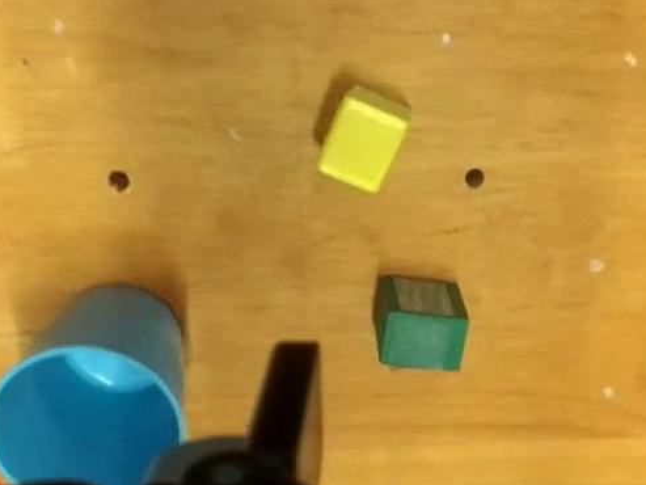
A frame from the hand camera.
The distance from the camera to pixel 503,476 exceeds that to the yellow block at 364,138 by 4.4 inches.
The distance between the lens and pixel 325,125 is 16.4 inches.
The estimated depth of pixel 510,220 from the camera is 17.1 inches.
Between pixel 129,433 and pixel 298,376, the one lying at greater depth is pixel 129,433.
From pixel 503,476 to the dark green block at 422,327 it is 5.0 inches.
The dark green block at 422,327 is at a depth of 15.9 inches.
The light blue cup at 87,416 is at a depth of 16.9 inches.
